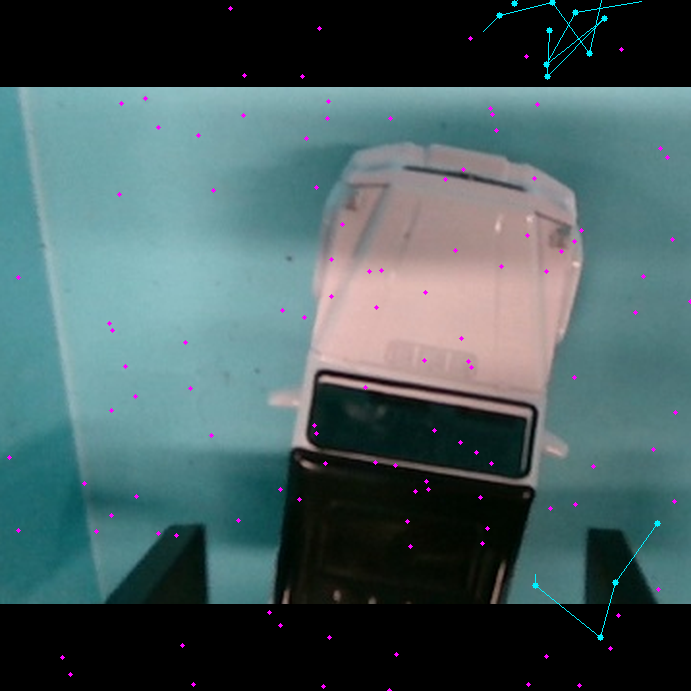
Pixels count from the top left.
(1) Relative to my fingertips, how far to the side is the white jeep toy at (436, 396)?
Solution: 0.3 in to the right
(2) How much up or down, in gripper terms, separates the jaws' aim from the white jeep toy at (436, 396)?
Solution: 1.7 in up
